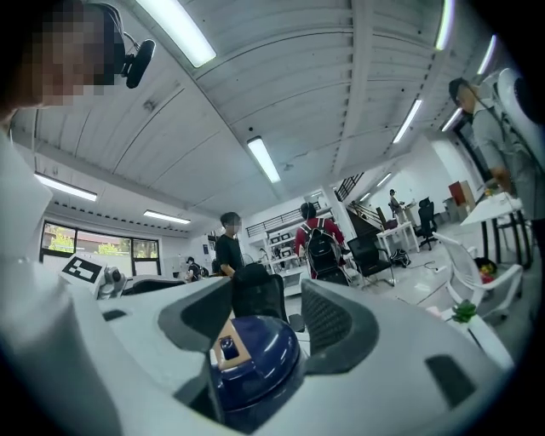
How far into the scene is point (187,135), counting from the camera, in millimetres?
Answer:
about 1383 mm
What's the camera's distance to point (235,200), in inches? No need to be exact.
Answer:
about 135 in
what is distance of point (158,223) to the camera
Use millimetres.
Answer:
about 3248 mm
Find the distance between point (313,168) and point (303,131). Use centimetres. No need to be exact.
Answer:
about 127 cm
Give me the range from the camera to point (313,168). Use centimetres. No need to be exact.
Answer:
about 299 cm
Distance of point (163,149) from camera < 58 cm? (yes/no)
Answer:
no
